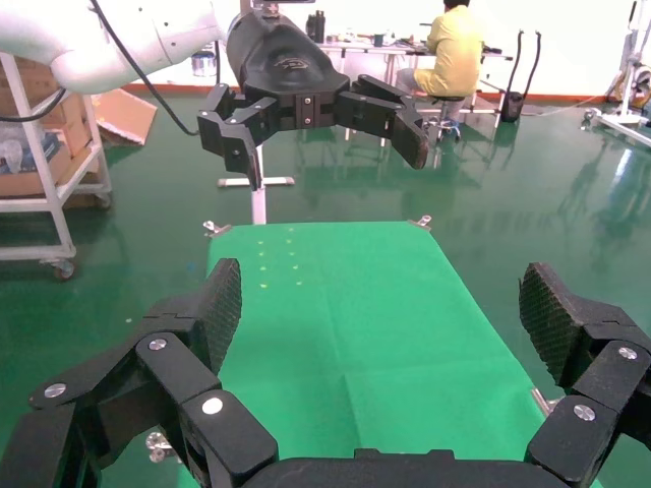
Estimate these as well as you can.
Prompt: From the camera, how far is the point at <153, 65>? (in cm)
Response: 55 centimetres.

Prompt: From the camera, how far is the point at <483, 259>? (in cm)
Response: 238 centimetres.

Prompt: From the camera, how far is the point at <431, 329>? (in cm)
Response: 90 centimetres.

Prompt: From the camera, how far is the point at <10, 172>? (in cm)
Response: 170 centimetres.

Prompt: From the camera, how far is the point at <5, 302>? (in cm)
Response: 184 centimetres.

